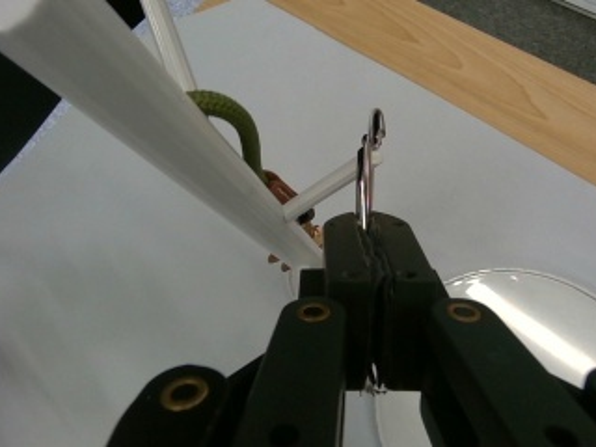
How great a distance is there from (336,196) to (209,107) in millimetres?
208

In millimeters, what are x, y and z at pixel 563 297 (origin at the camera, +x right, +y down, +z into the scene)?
(167, 47, 242)

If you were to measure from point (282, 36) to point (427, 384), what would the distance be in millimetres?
380

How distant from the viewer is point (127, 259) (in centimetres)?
35.8

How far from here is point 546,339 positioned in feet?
0.779

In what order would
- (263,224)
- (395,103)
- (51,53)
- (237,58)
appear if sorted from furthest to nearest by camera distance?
(237,58) → (395,103) → (263,224) → (51,53)

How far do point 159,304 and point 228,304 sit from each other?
61 mm

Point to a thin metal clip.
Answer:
(367, 172)

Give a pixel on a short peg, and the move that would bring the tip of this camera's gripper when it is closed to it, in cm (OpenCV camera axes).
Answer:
(330,187), offset (-0.5, -2.0, 4.2)

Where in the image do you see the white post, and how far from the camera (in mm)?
(135, 116), 91 mm

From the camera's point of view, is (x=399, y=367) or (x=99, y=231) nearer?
(x=399, y=367)

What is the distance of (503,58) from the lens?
33.8 cm

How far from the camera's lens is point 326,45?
1.216ft

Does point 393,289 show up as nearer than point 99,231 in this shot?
Yes

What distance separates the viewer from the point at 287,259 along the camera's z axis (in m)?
0.212

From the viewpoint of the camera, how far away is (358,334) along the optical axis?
0.258 ft

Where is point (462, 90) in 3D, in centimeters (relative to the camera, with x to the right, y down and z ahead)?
(14.3, -11.5, 34.0)

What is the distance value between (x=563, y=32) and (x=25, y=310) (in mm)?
1294

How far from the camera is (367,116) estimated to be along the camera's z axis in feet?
1.101

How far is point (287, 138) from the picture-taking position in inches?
13.82
